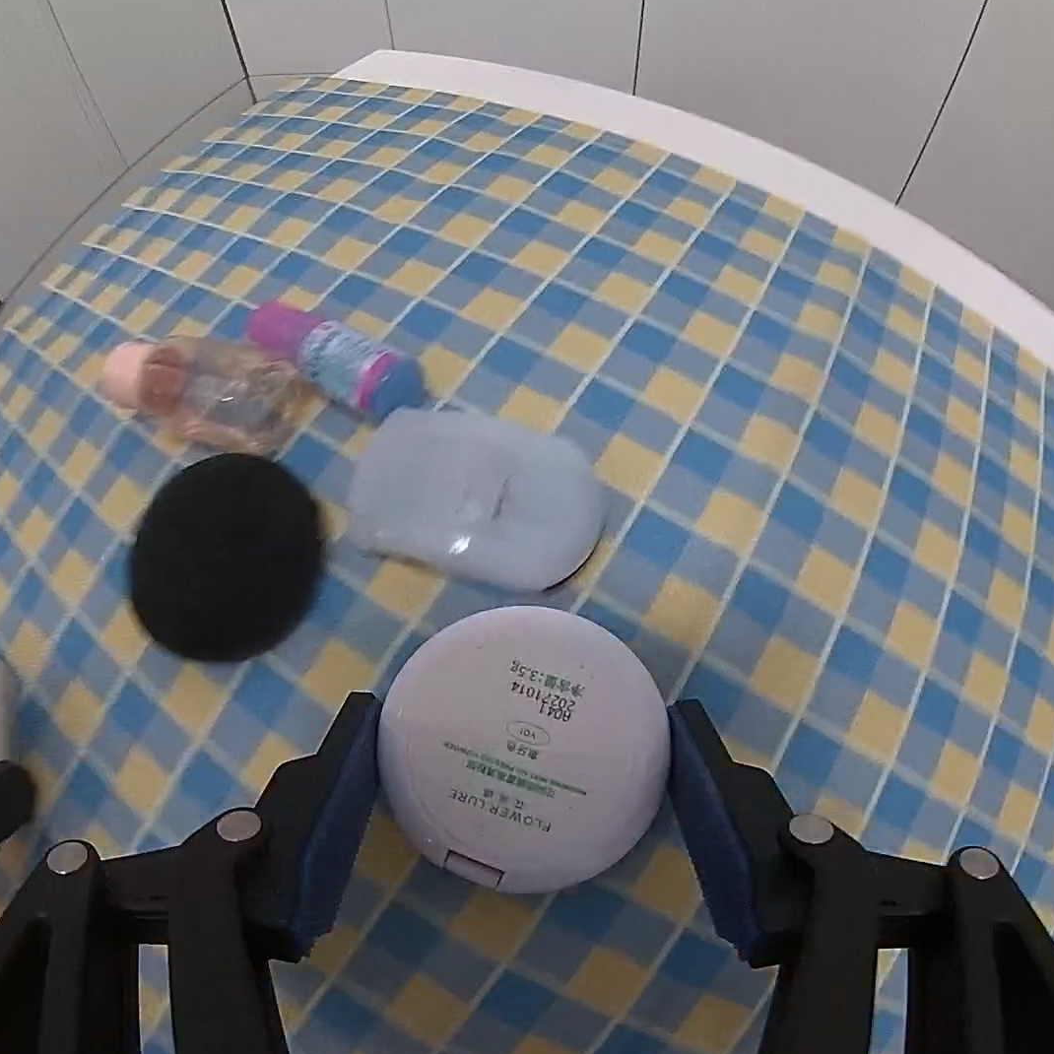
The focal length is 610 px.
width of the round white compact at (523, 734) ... 5.5 cm
